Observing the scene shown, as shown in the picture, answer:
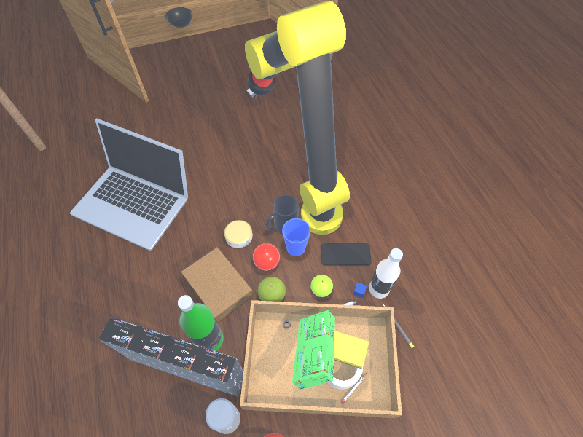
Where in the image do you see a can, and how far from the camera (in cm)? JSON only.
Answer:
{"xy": [222, 416], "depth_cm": 90.4}

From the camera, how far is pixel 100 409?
102.1 cm

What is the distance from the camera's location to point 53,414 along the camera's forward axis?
1.016 meters

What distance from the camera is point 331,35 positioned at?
0.836 metres

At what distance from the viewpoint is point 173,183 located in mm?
1311

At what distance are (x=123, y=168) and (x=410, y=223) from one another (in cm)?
97.0

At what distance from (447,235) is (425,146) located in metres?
0.366

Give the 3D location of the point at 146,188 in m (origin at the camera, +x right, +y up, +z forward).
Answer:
(-0.483, 0.101, 1.357)

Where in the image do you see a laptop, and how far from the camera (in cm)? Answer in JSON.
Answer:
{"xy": [135, 187], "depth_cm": 135.8}

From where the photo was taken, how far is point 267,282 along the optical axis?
1122 mm

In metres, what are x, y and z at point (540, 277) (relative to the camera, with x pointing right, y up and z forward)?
(0.739, -0.176, 1.206)

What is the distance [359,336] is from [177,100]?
3.651 feet

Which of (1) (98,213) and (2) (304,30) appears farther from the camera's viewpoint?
(1) (98,213)

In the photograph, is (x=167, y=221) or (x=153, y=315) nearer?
(x=153, y=315)

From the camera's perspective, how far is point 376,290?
1.135 m

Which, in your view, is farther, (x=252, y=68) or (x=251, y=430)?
(x=252, y=68)

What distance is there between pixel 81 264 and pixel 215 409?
63.2 centimetres

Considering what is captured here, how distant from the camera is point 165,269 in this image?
1220 millimetres

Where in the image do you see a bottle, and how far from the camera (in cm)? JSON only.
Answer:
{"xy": [386, 274], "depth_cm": 104.6}

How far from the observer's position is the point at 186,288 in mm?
1189
